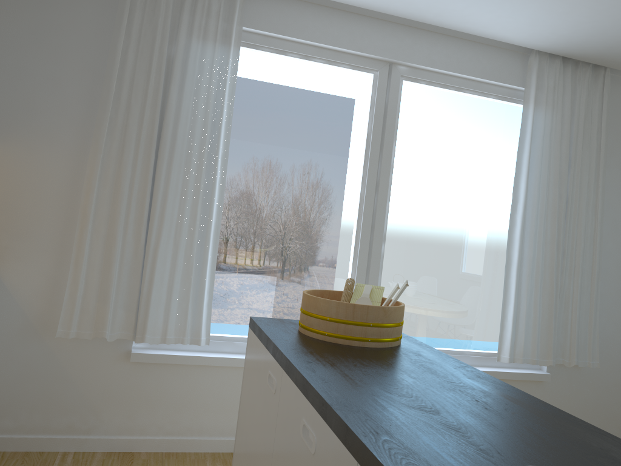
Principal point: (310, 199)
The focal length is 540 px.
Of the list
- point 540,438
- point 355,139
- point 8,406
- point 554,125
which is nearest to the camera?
point 540,438

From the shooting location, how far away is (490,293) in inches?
145

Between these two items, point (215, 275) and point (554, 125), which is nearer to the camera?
point (215, 275)

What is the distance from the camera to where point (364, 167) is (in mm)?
3446

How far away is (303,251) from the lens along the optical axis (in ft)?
10.9

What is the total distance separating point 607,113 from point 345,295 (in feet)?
9.18

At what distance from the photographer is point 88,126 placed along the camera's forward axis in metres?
2.93

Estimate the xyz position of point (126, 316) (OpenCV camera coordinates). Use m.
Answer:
(-0.99, 0.63, 2.88)

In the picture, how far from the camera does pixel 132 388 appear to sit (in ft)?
9.69

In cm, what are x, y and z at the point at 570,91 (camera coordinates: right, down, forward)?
(180, -74, 371)

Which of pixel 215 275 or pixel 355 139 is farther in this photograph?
pixel 355 139

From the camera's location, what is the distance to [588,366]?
368 centimetres

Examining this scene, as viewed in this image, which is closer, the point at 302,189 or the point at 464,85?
the point at 302,189

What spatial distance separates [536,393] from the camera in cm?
366

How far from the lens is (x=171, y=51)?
9.95 feet

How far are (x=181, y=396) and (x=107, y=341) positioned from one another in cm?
51

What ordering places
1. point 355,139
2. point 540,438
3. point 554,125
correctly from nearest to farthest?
point 540,438
point 355,139
point 554,125

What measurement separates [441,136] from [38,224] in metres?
2.51

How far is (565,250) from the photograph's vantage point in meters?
3.65

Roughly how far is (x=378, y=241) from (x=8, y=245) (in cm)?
211

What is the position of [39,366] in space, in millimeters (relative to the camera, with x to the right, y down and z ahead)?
(-1431, 884, 2831)

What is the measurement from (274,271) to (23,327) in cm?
138

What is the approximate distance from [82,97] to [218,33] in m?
0.83
